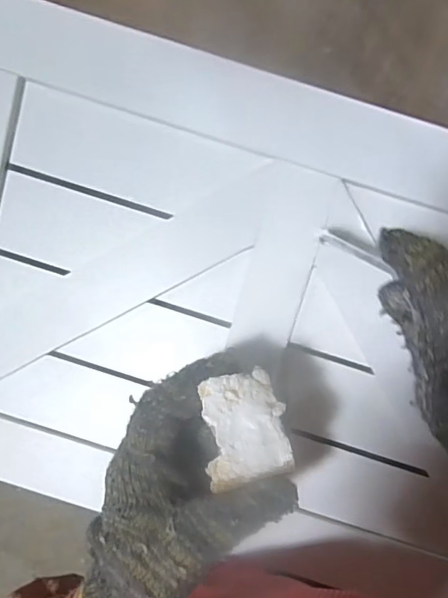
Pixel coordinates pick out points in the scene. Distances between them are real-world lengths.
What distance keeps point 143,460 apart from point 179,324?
0.398 feet

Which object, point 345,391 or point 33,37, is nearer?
point 345,391

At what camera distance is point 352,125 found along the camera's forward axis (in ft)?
1.004

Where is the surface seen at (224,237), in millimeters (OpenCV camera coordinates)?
(2, -30, 312)

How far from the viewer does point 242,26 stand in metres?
0.331

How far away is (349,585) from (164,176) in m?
0.273

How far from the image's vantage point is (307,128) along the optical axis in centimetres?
31.0

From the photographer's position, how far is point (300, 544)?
29.1 centimetres

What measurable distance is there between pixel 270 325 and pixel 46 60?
7.59 inches

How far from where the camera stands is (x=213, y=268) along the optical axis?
1.022 feet

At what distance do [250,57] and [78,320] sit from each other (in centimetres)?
18.1

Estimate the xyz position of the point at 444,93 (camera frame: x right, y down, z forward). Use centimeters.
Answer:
(12.7, -11.0, 31.3)

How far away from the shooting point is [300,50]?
1.071 feet

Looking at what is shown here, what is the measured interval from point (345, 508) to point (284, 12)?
292 mm

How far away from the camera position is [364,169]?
0.995 ft

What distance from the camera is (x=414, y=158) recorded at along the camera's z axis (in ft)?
0.979

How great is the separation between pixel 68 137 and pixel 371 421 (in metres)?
0.243

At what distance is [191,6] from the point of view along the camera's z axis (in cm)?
33.4

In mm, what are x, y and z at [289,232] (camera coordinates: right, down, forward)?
(40, -33, 307)
